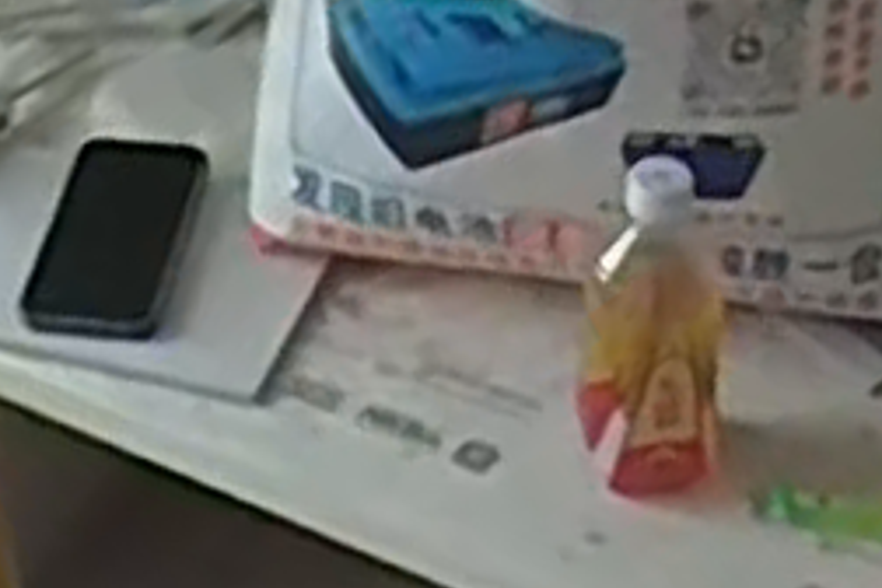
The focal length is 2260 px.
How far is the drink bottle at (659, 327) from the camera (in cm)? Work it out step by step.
Edges: (661, 155), (644, 500)
Real size across the view ~ 16.4 cm
Size in pixels = sqrt((661 - 644)**2 + (500 - 155)**2) = 345 px
Distance from the camera = focal length * real size / size in pixels = 2260 * 16.4 / 345 = 107.4 cm
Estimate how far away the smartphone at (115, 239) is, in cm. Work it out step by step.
Edges: (145, 141), (82, 339)
Real size across the view ~ 11.3 cm
Size in pixels = sqrt((145 - 82)**2 + (339 - 141)**2) = 208 px
Distance from the camera = focal length * real size / size in pixels = 2260 * 11.3 / 208 = 122.8 cm
